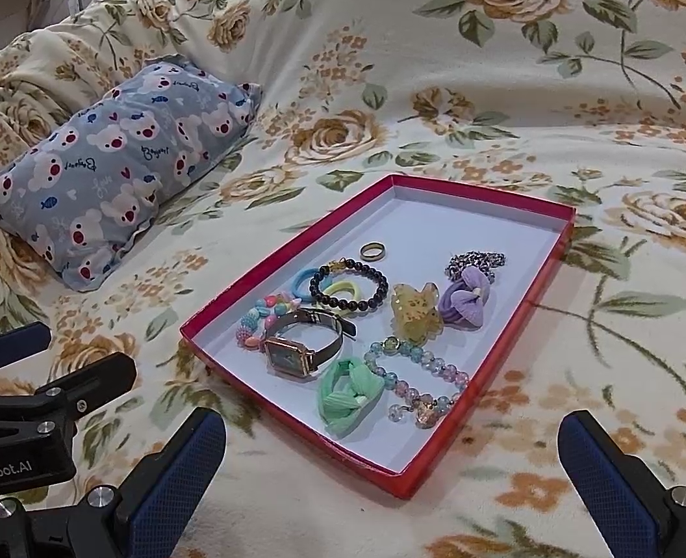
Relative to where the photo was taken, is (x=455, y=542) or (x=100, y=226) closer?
(x=455, y=542)

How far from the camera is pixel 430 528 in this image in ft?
0.493

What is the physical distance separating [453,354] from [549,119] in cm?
45.9

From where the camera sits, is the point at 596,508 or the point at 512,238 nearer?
the point at 596,508

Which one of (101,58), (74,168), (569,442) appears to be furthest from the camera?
(101,58)

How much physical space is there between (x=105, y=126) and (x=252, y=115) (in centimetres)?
32.5

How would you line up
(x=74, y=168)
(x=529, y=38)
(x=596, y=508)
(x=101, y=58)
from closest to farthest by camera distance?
(x=596, y=508) → (x=529, y=38) → (x=74, y=168) → (x=101, y=58)

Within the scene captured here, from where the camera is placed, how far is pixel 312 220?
0.453m

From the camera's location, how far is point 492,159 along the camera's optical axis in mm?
476

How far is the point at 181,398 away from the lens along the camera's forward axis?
266 millimetres

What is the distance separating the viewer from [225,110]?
75.3 cm

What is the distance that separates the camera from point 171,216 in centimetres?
67.9

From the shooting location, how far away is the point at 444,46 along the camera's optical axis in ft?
1.792

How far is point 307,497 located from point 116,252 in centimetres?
57.2

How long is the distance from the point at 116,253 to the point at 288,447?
0.534 metres

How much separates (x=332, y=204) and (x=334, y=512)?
400 millimetres

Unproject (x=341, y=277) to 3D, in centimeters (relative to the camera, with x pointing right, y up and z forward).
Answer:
(-0.1, 0.1, 34.3)

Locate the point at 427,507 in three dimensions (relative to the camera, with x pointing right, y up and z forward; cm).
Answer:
(3.8, -10.7, 16.3)

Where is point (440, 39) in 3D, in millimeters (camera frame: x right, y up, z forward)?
(144, 385, 546)

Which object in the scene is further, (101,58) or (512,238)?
(101,58)

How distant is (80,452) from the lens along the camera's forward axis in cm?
25.1

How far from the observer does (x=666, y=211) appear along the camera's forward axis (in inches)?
11.81

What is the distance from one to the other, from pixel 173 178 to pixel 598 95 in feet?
2.398
